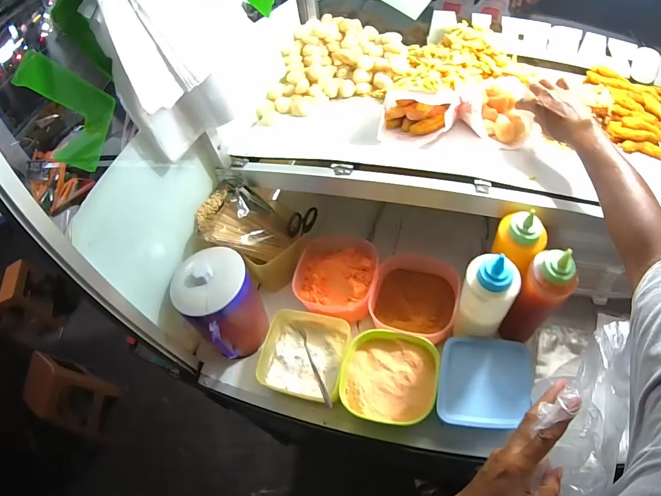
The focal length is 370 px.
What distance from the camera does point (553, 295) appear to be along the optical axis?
0.401 meters

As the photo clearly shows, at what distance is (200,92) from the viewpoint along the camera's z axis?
0.440 metres

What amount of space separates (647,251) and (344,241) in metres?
0.544

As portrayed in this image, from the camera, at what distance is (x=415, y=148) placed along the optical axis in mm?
548

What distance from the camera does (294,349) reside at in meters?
0.566

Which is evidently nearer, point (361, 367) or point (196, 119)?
point (196, 119)

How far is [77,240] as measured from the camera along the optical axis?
36.6cm

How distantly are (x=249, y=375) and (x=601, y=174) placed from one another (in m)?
0.598

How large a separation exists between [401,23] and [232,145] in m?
0.590

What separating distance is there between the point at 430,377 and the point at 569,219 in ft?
1.093

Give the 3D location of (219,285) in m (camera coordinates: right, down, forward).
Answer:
(-0.160, 0.051, 0.510)

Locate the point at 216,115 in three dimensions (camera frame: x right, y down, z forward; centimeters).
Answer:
(-17.0, -18.6, 49.0)

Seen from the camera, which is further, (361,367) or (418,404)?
(361,367)

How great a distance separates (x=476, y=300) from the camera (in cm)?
41.3

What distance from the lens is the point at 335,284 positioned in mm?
597

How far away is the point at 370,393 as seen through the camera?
49.3cm

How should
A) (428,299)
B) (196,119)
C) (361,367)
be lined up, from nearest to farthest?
(196,119)
(361,367)
(428,299)

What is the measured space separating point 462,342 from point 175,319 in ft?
1.459

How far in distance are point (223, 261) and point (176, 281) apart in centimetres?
8.4

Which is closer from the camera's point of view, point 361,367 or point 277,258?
point 361,367

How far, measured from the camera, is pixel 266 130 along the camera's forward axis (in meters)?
0.664

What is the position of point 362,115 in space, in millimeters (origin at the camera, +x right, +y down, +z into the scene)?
(52, -244, 652)

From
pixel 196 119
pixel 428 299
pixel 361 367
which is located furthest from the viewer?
pixel 428 299
